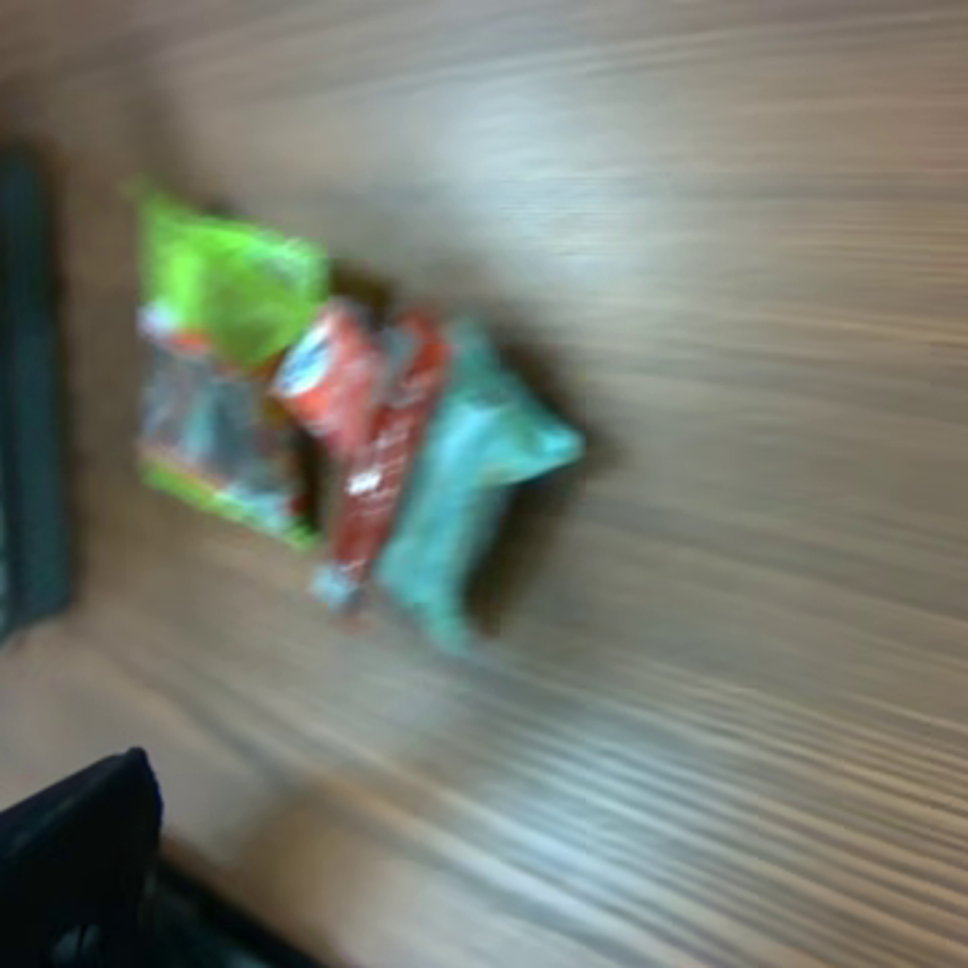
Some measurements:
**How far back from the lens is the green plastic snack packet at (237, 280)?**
The estimated depth of the green plastic snack packet at (237, 280) from the camera is 0.411 m.

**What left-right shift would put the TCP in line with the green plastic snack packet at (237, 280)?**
The arm's lateral step to align the jaws with the green plastic snack packet at (237, 280) is 0.163 m to the left.

